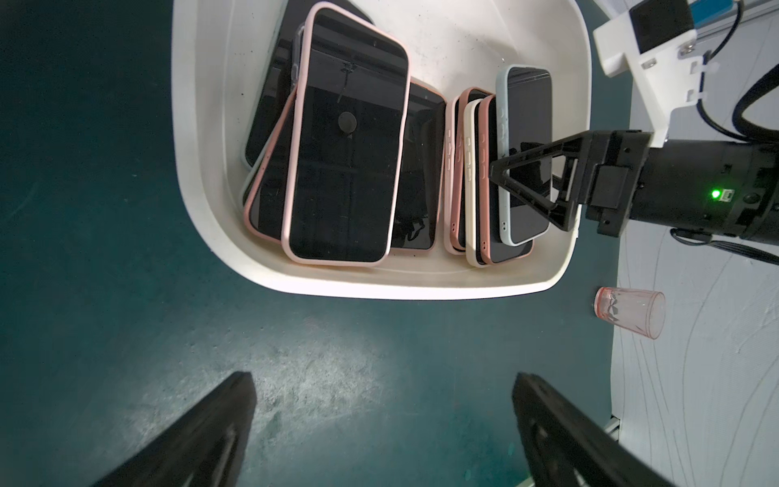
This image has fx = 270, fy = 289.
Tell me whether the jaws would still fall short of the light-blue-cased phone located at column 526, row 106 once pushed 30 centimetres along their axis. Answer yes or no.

No.

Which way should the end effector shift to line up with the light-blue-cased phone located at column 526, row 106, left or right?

right

